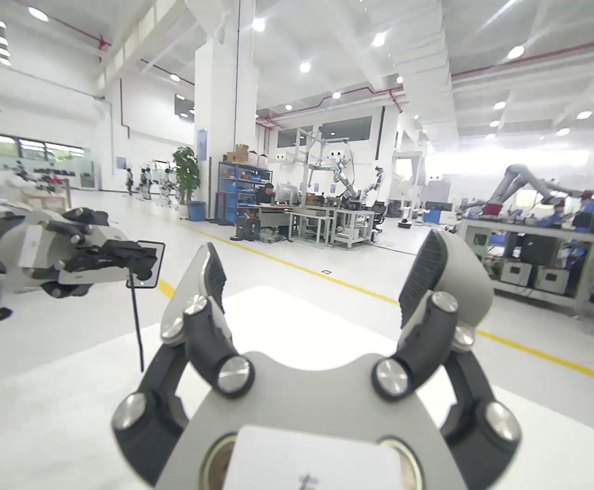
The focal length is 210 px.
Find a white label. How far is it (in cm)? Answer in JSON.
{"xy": [269, 458], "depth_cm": 4.1}
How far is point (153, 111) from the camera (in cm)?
649.5
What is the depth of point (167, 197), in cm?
611.5
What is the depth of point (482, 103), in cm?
531.3
